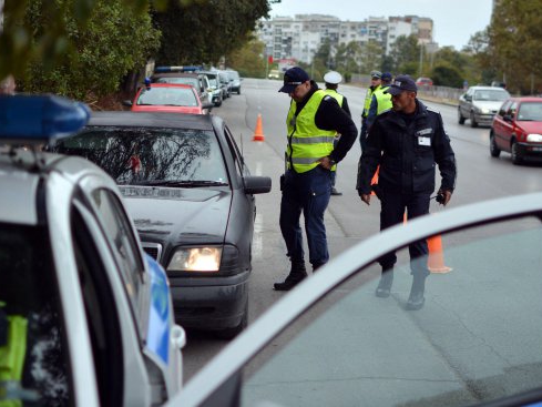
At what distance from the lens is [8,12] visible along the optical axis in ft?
9.16

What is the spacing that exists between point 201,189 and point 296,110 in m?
1.60

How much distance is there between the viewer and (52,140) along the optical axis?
2651 millimetres

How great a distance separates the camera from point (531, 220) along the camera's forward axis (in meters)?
2.73

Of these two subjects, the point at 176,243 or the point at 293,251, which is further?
the point at 293,251

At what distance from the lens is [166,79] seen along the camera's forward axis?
3039cm

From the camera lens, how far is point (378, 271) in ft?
8.61

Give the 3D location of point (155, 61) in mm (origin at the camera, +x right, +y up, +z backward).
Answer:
(-4791, 5896, -43034)

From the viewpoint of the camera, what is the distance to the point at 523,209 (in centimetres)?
267

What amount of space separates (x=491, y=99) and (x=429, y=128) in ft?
106

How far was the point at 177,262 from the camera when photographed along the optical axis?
21.7 ft

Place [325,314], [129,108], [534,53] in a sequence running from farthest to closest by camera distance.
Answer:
[534,53] > [129,108] > [325,314]

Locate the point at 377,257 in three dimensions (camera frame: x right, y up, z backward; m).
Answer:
(0.26, -0.13, -2.50)

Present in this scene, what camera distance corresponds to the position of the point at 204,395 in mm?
2330

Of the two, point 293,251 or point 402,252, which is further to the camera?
point 293,251

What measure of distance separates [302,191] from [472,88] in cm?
3242

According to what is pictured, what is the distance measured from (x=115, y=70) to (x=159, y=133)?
488 inches

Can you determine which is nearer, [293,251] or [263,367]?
[263,367]

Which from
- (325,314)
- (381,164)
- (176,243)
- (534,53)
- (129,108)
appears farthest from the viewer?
(534,53)

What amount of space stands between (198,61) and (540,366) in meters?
42.0

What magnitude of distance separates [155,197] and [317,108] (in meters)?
2.08

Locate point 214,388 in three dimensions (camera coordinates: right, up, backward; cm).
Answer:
(-13, -42, -233)

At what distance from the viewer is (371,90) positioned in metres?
17.1
